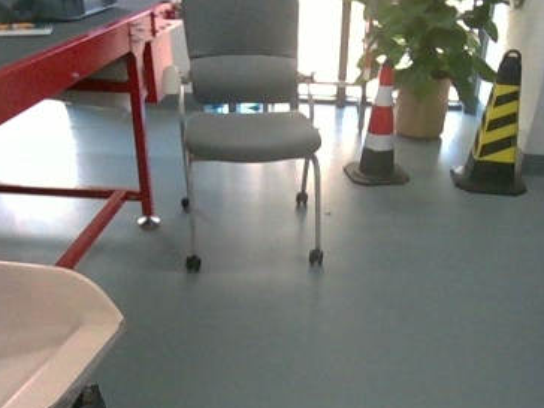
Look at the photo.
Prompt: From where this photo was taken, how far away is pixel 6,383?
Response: 25.8 centimeters

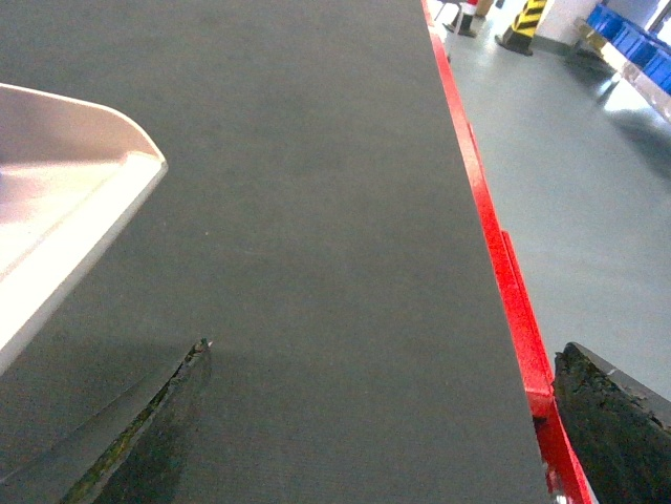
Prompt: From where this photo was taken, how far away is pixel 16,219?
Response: 20.8 centimeters

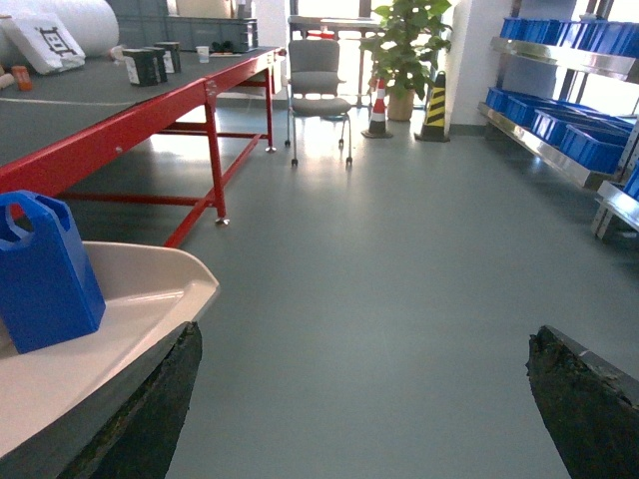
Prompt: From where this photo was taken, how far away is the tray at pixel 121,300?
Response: 29.2 centimeters

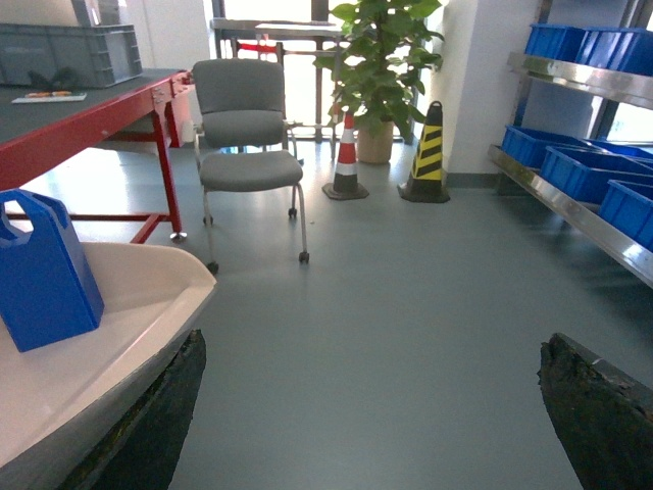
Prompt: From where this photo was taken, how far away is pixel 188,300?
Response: 27.5 centimeters

